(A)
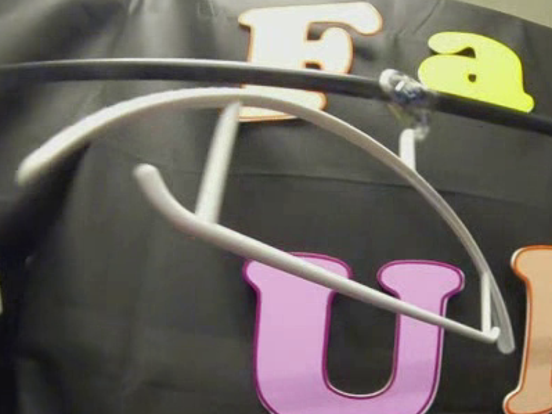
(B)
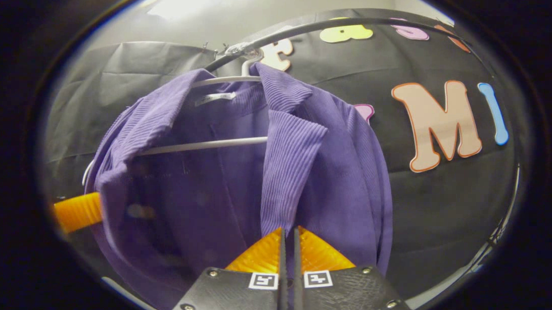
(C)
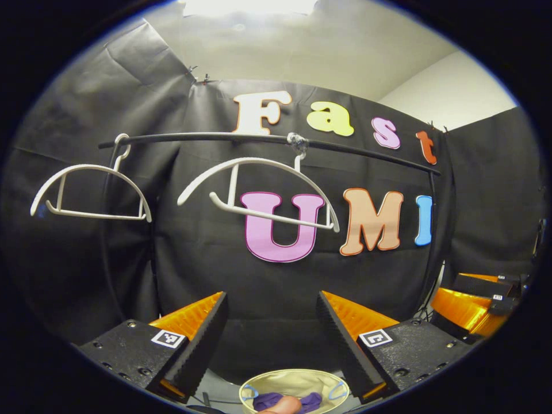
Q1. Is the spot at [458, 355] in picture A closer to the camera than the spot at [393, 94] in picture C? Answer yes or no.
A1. yes

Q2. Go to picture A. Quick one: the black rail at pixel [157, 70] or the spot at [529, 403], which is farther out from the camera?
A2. the spot at [529, 403]

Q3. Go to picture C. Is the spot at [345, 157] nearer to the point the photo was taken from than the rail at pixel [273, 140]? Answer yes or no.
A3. no

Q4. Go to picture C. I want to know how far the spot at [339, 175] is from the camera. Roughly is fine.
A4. 72 cm

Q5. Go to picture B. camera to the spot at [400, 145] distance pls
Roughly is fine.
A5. 37 cm

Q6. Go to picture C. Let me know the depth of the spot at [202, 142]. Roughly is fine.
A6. 71 cm

